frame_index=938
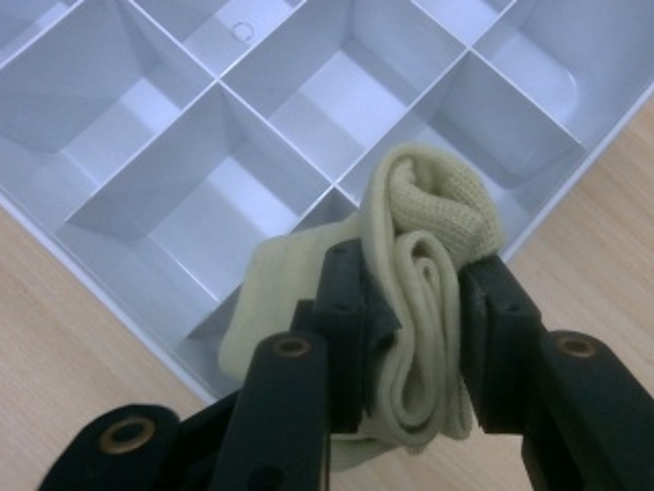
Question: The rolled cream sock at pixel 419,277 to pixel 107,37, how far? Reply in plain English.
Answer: The actual distance between the rolled cream sock at pixel 419,277 and pixel 107,37 is close to 190 millimeters.

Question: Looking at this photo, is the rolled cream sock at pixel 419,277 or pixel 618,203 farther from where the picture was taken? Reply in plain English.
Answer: Depth comparison of the rolled cream sock at pixel 419,277 and pixel 618,203: the farther is pixel 618,203.

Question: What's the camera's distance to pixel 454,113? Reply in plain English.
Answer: In camera coordinates, pixel 454,113 has a depth of 214 millimeters.

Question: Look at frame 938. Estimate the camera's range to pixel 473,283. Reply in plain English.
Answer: Along the camera's viewing axis, pixel 473,283 is 82 millimeters out.

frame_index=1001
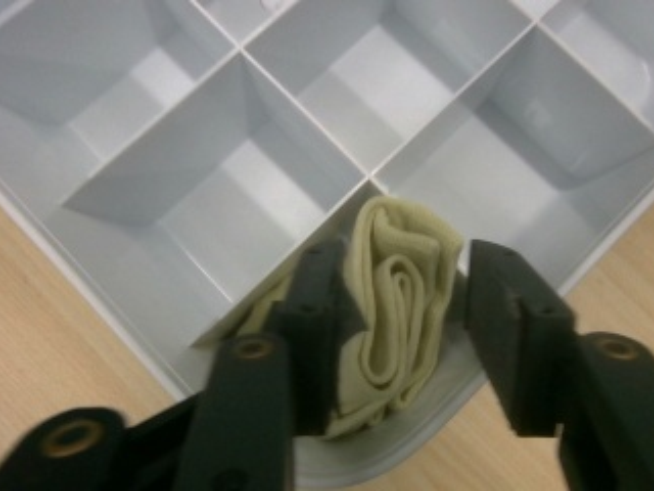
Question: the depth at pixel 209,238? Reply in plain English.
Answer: From where the picture was taken, pixel 209,238 is about 198 millimeters away.

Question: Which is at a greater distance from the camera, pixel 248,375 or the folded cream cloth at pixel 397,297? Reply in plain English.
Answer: Checking pixel 248,375 against the folded cream cloth at pixel 397,297, the farther from the camera turns out to be the folded cream cloth at pixel 397,297.

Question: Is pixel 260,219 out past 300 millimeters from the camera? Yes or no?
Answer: No

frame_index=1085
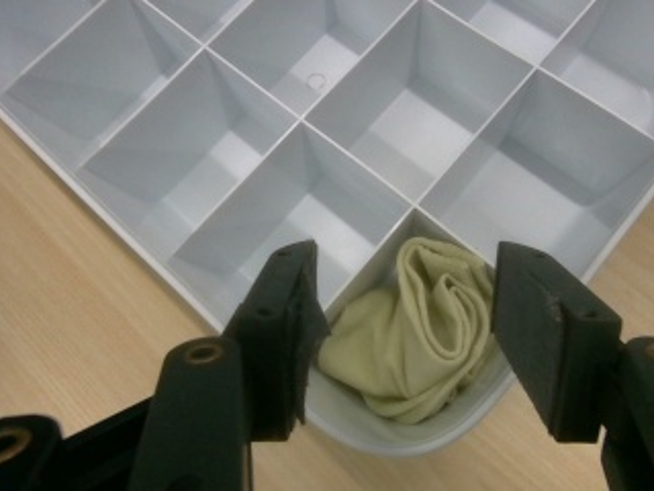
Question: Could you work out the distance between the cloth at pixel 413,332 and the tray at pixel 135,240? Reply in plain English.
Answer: The distance from the cloth at pixel 413,332 to the tray at pixel 135,240 is 105 millimeters.

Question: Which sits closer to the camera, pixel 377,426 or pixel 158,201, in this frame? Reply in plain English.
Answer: Of pixel 377,426 and pixel 158,201, the lower depth value goes to pixel 377,426.

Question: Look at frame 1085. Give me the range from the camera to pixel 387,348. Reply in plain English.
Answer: The z-distance from the camera to pixel 387,348 is 175 millimeters.

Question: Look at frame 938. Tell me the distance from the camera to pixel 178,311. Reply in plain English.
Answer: Looking through the camera, pixel 178,311 is about 180 millimeters away.

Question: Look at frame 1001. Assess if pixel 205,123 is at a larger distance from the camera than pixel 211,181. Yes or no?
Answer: No

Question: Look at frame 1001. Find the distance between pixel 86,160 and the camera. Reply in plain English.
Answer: The camera depth at pixel 86,160 is 204 millimeters.

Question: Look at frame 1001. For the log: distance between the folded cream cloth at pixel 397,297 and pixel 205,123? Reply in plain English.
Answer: From the folded cream cloth at pixel 397,297 to pixel 205,123 it is 105 millimeters.

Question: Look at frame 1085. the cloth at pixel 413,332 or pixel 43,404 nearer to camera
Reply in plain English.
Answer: From the camera's viewpoint, the closer of the cloth at pixel 413,332 and pixel 43,404 is the cloth at pixel 413,332.

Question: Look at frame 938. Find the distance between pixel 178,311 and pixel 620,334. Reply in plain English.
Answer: distance from pixel 178,311 to pixel 620,334 is roughly 209 millimeters

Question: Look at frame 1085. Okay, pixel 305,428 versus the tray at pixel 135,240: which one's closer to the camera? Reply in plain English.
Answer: In the comparison between pixel 305,428 and the tray at pixel 135,240, the closer to the camera is the tray at pixel 135,240.

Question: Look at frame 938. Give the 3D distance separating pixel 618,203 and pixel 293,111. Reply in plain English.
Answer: From pixel 618,203 to pixel 293,111 it is 176 millimeters.

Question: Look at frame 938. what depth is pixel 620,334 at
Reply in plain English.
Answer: The depth of pixel 620,334 is 211 millimeters.

